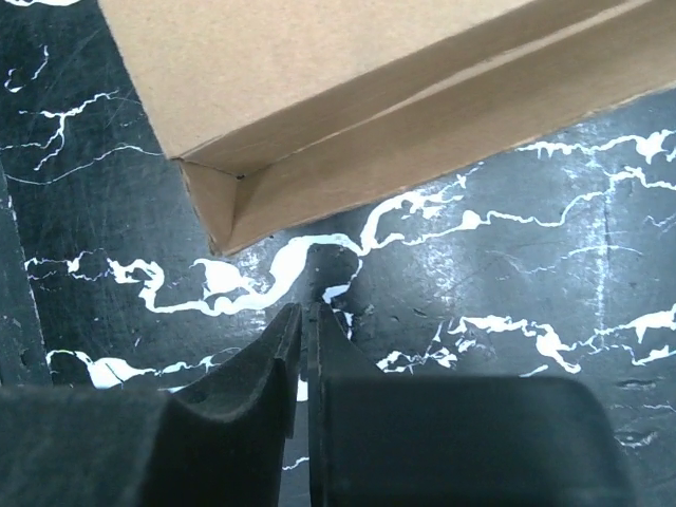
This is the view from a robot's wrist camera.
<question>Tell me the distance from the viewpoint to the surface at (x=306, y=259).</question>
<answer>About 0.176 m.</answer>
<question>What's the depth to the surface at (x=233, y=36)?</question>
<answer>About 0.109 m.</answer>
<question>The surface at (x=146, y=138) closer than the surface at (x=283, y=177)?</question>
<answer>No.</answer>
<question>Estimate depth: the surface at (x=453, y=201).</question>
<answer>About 0.172 m.</answer>
<question>Tell me if the surface at (x=155, y=324) is beyond 0.4 m from the camera.</question>
<answer>No.</answer>
<question>What's the camera's distance to the surface at (x=157, y=327)?</question>
<answer>About 0.181 m.</answer>
